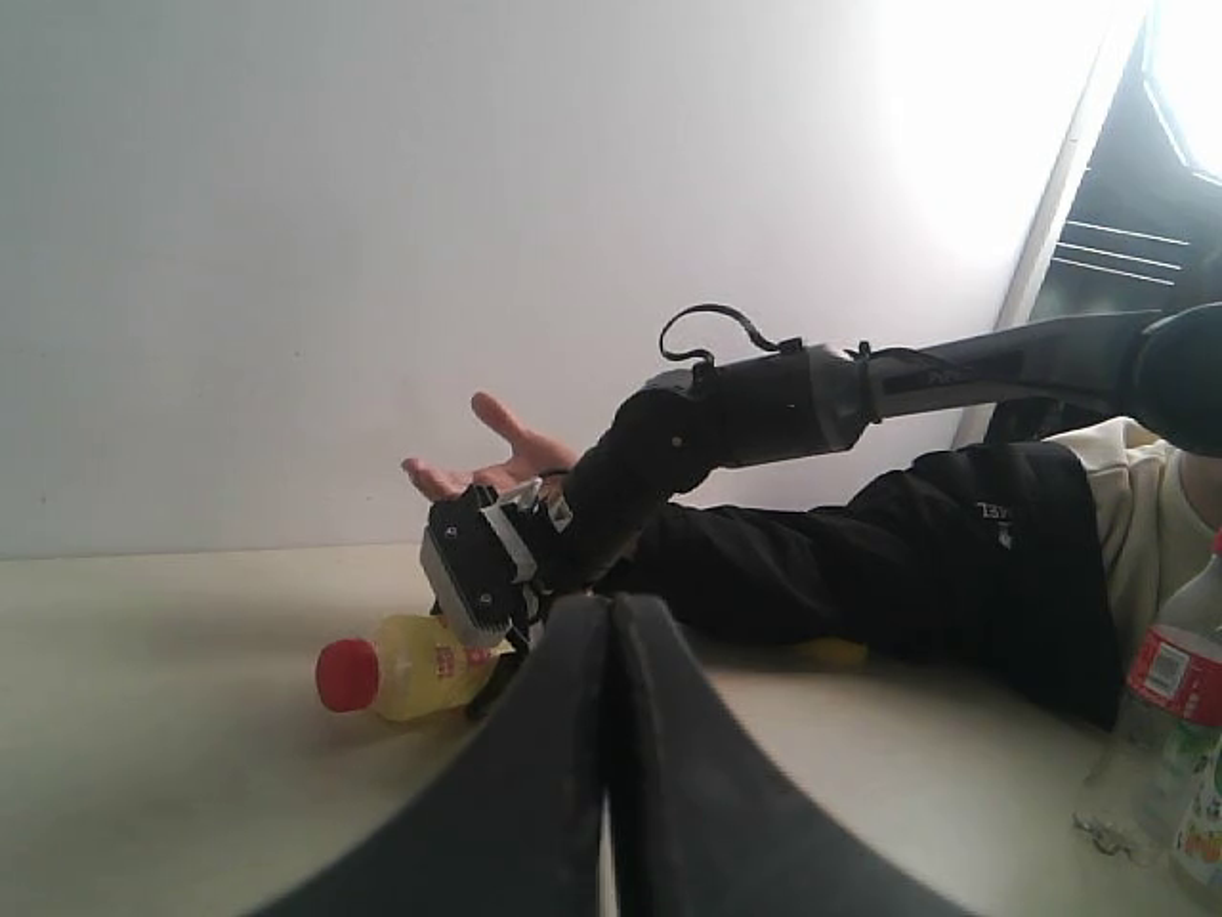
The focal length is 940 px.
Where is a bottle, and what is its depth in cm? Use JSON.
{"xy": [409, 673], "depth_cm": 55.4}
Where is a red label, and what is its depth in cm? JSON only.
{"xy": [1173, 677], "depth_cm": 54.8}
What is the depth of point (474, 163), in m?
0.769
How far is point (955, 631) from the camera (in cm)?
80.5
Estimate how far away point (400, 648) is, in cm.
55.8
